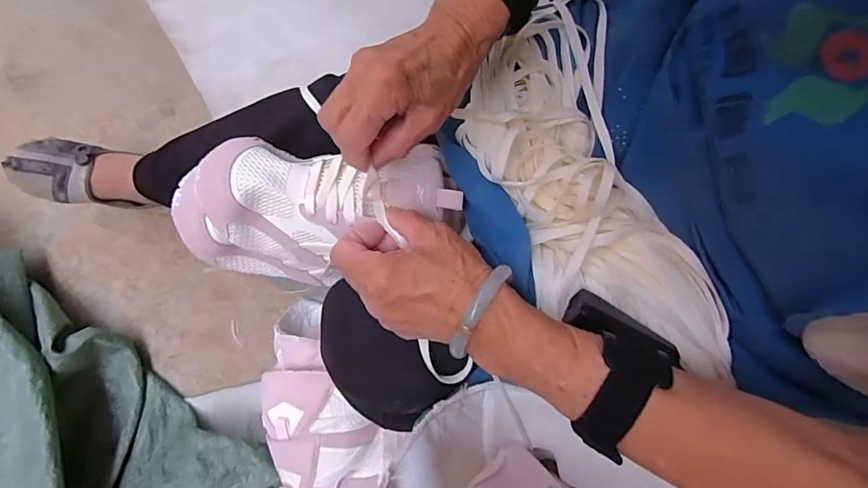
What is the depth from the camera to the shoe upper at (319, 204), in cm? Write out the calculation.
Edges: (173, 199), (462, 208)
Real span across the view ≈ 24.6 cm
Apparent span = √((462 - 173)² + (208 - 199)²) = 289 px
Focal length ≈ 460 px
Distance from the camera = focal length · real span / apparent span = 460 · 24.6 / 289 = 39.2 cm
